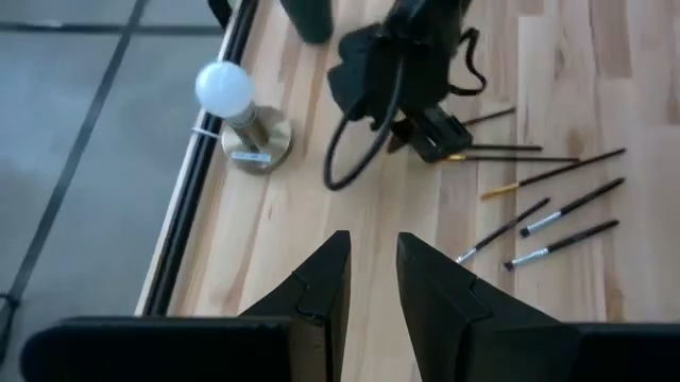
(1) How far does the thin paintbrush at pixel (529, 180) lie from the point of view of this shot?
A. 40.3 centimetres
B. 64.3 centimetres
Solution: A
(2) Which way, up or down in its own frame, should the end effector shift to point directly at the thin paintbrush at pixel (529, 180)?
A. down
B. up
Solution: A
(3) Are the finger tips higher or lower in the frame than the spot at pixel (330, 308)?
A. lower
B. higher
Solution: B
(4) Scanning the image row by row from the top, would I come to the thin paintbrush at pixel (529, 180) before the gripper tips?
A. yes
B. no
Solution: A
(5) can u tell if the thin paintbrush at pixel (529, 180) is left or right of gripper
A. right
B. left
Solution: A
